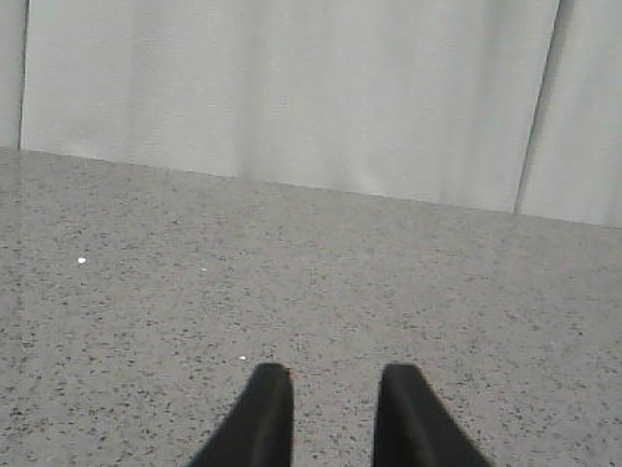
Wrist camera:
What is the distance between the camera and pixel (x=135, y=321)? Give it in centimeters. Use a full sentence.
From where the picture was taken, pixel (x=135, y=321) is about 39.1 centimeters away.
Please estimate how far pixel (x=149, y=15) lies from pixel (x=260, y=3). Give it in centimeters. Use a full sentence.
The straight-line distance between pixel (x=149, y=15) and pixel (x=260, y=3) is 8.9 centimeters.
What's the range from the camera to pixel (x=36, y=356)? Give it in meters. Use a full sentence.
Pixel (x=36, y=356) lies at roughly 0.350 meters from the camera.
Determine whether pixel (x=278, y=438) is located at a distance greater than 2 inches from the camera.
yes
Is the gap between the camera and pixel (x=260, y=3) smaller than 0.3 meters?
no
